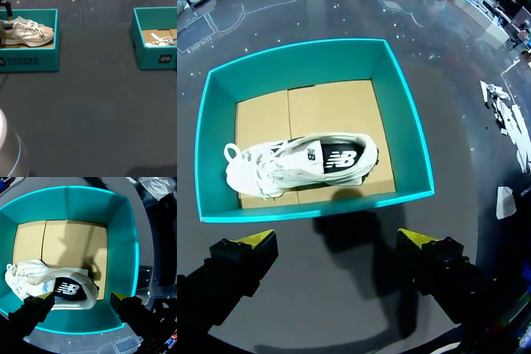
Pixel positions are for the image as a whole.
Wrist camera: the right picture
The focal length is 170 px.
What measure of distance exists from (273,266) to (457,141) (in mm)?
577

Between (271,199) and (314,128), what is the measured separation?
0.180m

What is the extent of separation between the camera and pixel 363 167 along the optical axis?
0.250m

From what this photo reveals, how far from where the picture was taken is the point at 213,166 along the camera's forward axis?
0.748 ft

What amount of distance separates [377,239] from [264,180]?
259 millimetres

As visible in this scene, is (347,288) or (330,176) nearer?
(330,176)

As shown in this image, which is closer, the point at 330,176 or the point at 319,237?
the point at 330,176

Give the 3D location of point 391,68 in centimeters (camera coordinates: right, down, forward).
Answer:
(7.6, -20.0, 26.1)

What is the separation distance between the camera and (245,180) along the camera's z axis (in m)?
0.253

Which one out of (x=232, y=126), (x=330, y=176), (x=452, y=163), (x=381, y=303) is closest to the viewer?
(x=330, y=176)

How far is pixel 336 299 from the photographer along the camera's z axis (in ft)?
1.056

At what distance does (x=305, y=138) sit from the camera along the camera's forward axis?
245 mm

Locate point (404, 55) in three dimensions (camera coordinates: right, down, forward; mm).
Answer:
(175, -387, 419)

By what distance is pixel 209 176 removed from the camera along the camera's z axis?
21.3 cm

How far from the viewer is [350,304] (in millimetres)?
325

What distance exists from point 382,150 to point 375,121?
0.231ft

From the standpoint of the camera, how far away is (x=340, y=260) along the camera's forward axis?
13.14 inches

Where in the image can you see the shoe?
[303,160]
